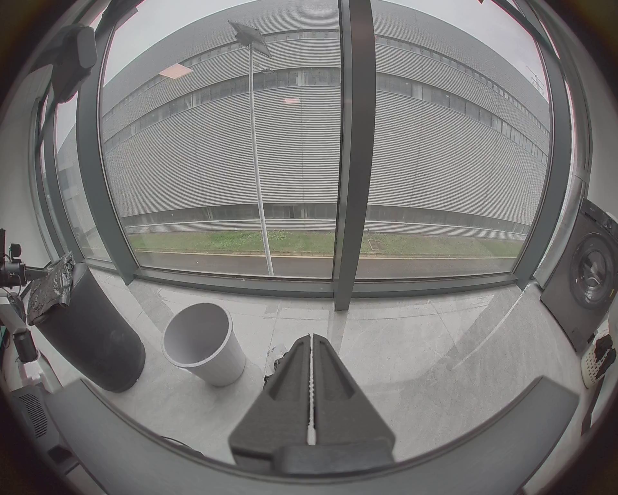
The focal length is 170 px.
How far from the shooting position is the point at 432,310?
665 mm

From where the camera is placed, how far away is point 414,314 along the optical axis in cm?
66.3

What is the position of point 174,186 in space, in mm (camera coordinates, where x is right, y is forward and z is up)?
(-633, 625, 292)

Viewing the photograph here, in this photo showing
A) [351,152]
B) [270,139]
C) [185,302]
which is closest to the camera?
[351,152]

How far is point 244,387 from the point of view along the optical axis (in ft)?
1.463

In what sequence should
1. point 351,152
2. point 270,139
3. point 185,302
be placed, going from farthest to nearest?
1. point 185,302
2. point 270,139
3. point 351,152

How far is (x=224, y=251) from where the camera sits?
798mm

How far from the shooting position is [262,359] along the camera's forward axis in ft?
1.773

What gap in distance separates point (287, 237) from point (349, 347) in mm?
528

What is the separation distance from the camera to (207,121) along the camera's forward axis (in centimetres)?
49.2

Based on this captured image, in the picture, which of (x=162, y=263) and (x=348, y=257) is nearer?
(x=348, y=257)

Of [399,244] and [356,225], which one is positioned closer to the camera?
[356,225]

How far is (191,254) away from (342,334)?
2.868 feet

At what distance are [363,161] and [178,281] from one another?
1088 mm

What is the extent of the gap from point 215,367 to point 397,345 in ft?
2.103

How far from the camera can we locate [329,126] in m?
0.512

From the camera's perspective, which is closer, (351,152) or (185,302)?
(351,152)

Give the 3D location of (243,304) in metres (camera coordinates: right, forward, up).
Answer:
(-0.321, 0.761, -0.269)

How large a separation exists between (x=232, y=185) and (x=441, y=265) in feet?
3.792

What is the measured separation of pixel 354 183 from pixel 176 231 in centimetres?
89.8

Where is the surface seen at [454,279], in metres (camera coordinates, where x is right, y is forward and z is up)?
(0.836, 0.759, -0.178)

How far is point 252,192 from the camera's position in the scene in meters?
0.648

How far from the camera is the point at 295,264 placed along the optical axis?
82.2 centimetres
